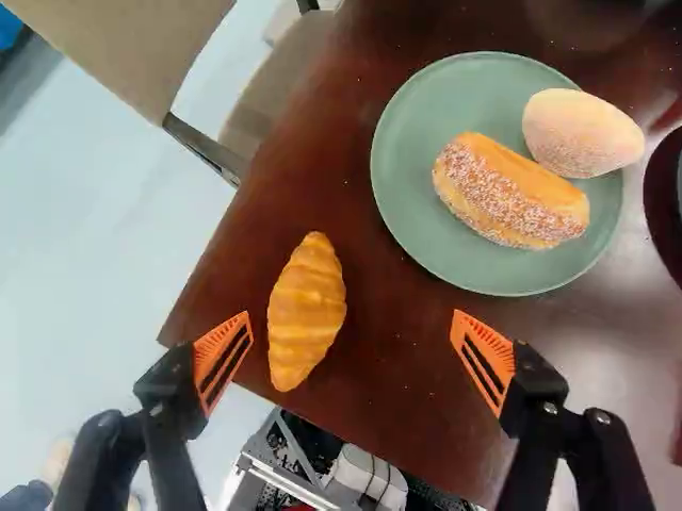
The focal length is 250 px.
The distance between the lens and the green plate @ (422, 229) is 25.7 centimetres.
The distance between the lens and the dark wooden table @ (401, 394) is 24.4 centimetres.
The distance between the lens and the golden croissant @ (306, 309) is 21.1 centimetres.
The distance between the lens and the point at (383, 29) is 29.1 centimetres.
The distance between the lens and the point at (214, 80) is 106.9 centimetres.
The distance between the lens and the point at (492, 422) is 24.0 centimetres.
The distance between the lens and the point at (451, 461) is 23.6 centimetres.
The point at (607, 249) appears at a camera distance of 25.8 centimetres.
